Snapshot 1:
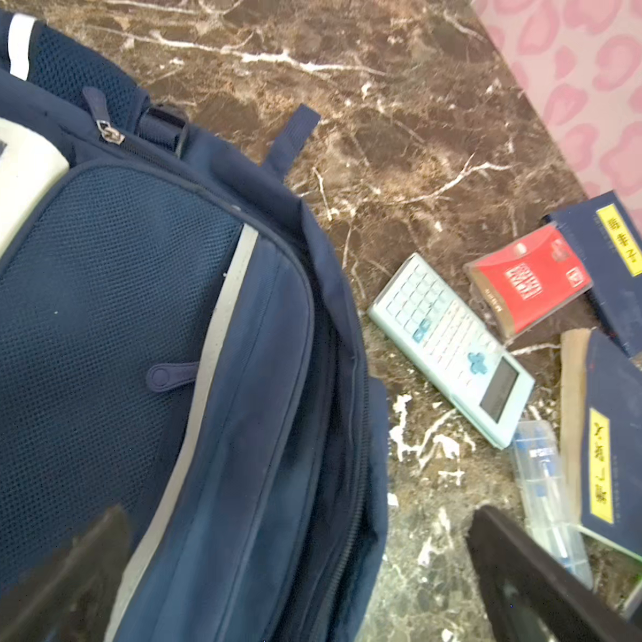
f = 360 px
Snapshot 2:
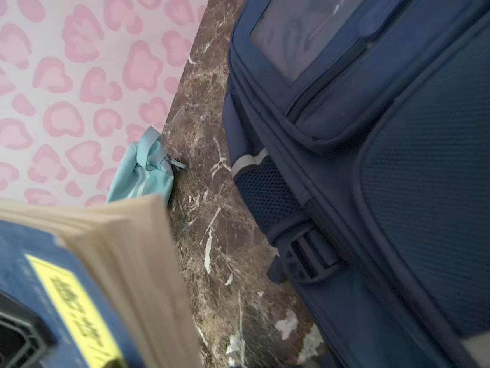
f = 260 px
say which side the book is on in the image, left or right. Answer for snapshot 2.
Left.
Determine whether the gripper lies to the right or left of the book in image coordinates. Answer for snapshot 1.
Left.
